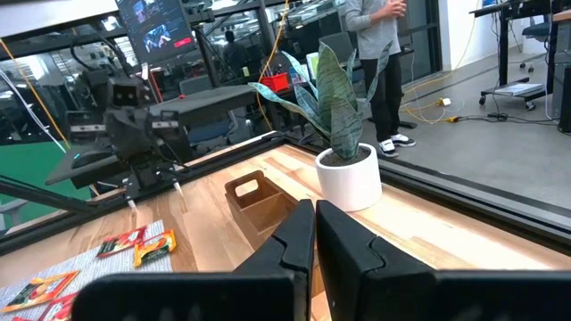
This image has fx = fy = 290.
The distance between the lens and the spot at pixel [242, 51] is 3681 mm.
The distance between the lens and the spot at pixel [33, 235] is 617 mm.
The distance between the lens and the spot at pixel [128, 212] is 645 mm.
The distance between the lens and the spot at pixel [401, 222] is 379 mm.
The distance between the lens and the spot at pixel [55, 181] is 869 mm.
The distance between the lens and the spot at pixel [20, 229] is 666 mm.
